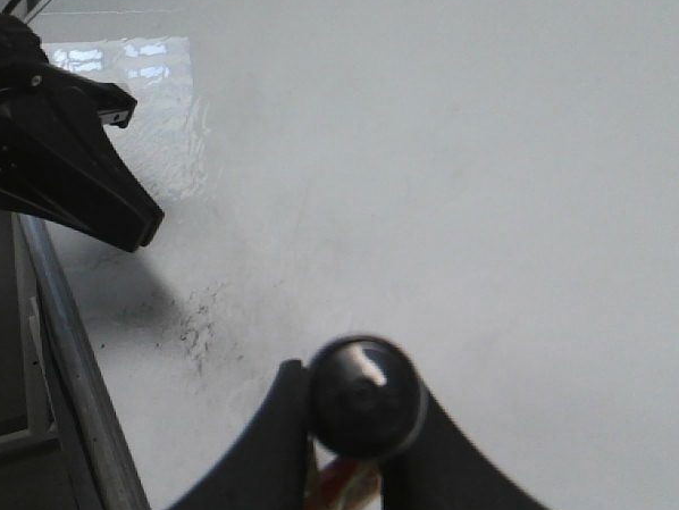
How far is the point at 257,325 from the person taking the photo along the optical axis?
0.29m

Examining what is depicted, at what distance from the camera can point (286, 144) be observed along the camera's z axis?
0.35 metres

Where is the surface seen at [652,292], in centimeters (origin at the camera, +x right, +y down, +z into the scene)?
(11.2, 1.3, 20.1)

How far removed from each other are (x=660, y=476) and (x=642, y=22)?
195 millimetres

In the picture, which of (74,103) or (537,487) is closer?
(537,487)

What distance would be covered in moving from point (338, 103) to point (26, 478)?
126.7cm

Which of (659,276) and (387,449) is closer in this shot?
(387,449)

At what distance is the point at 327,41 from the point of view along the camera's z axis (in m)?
0.38

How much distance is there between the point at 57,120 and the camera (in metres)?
0.24

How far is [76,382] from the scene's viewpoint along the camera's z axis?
0.33 metres

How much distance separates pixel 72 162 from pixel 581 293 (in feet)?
0.70

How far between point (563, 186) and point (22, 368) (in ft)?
3.97

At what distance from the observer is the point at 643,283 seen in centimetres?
20.4

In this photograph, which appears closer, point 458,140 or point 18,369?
point 458,140

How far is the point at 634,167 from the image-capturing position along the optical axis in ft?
0.73

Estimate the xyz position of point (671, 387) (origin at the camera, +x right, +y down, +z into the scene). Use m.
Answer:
(0.109, 0.044, 0.185)

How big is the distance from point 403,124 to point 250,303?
12.9 centimetres

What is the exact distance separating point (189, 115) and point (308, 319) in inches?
9.13

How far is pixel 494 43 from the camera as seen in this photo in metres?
0.29

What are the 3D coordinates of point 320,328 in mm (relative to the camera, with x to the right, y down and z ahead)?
(-9, 36, 270)

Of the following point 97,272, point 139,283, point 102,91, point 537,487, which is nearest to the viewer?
point 537,487

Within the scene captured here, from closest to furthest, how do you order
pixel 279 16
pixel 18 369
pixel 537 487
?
1. pixel 537 487
2. pixel 279 16
3. pixel 18 369

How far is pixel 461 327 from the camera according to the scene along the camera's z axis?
0.765ft
